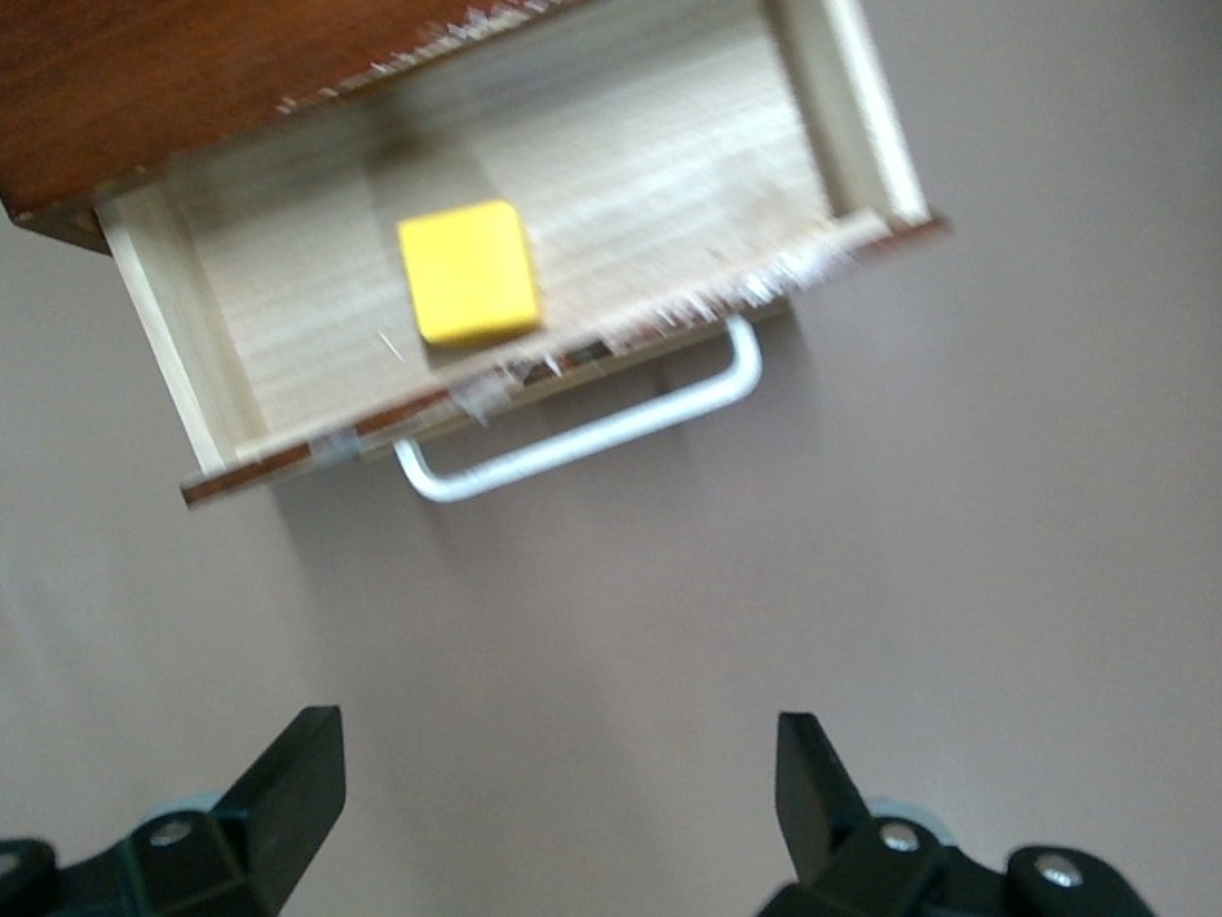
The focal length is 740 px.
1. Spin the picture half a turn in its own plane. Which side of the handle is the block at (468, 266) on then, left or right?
right
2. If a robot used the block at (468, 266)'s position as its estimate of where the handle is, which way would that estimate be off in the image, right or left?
left
